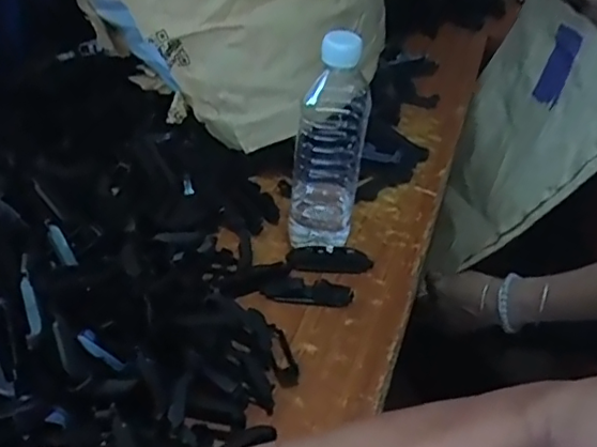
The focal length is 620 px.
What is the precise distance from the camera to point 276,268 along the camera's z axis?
0.59 metres

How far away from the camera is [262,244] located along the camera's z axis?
0.63 m

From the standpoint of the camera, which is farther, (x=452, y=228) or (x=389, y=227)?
(x=452, y=228)

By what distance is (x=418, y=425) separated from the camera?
1.148 feet

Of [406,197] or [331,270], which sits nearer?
[331,270]

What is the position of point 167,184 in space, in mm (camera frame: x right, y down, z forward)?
(-139, -41, 660)

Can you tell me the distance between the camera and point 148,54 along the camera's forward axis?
65.5cm

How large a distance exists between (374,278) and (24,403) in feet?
1.06

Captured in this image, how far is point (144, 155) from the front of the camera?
2.183 feet

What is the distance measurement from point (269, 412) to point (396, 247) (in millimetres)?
234

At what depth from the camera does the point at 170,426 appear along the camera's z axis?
17.19 inches

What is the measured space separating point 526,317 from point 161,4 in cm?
50.1

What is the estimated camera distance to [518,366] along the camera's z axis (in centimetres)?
82.0

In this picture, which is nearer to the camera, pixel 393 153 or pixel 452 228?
pixel 393 153

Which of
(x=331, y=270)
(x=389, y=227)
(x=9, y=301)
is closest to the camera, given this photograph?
(x=9, y=301)

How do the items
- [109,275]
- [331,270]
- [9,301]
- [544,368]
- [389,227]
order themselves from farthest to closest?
[544,368]
[389,227]
[331,270]
[109,275]
[9,301]

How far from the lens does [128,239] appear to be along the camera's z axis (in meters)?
0.50

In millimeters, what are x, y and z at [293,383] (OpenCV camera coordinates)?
(-4, 129, 503)

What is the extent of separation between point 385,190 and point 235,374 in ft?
0.99

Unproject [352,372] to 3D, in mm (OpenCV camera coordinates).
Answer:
(45, 124, 519)

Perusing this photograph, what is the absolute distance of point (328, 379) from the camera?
51.4 centimetres

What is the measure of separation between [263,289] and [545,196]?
34.5cm

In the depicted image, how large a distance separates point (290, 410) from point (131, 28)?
0.41 meters
